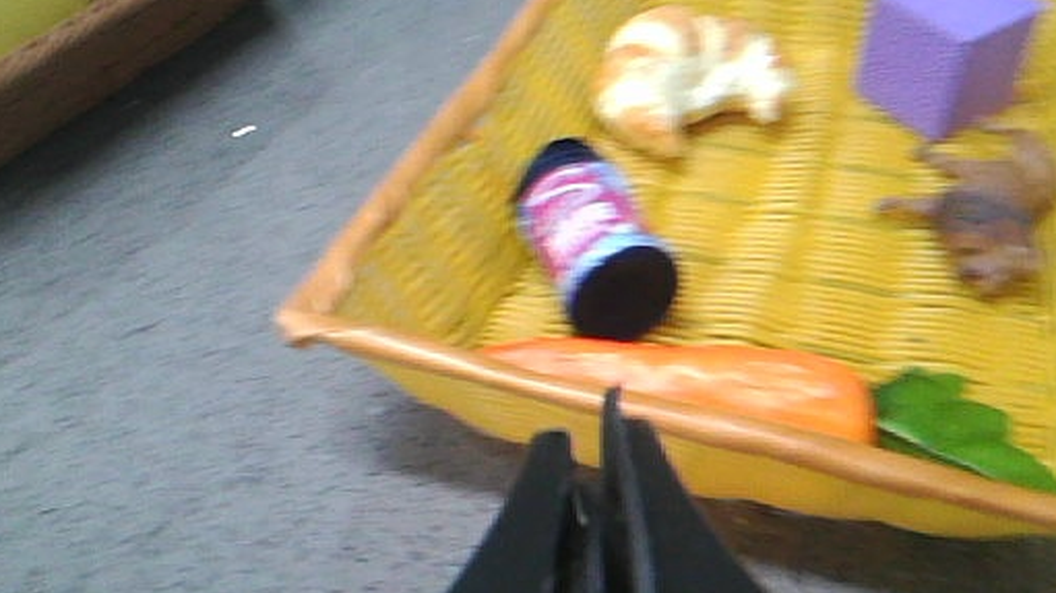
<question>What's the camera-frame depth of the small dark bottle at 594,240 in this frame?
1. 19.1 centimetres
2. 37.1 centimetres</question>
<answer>2</answer>
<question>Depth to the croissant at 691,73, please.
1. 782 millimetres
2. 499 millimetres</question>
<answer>2</answer>
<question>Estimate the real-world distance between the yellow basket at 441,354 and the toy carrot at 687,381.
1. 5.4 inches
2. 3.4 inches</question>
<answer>2</answer>
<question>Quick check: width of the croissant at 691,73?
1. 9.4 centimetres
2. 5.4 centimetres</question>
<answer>1</answer>
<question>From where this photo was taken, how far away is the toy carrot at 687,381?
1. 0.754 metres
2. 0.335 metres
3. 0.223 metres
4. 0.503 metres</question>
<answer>2</answer>
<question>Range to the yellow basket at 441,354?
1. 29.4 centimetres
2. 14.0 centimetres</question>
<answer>1</answer>
